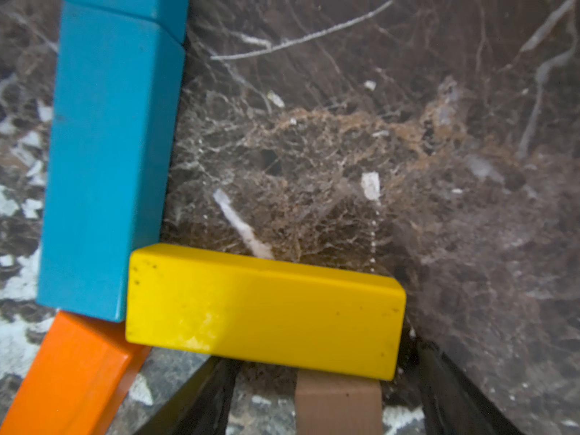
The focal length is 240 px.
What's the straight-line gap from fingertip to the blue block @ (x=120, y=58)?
It measures 0.116 m.
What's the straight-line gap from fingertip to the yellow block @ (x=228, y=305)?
It measures 0.044 m.
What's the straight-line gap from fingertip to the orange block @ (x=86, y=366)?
It measures 0.084 m.
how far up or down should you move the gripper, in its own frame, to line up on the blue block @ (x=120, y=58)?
Shift 0.095 m up.
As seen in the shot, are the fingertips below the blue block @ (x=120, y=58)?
Yes.
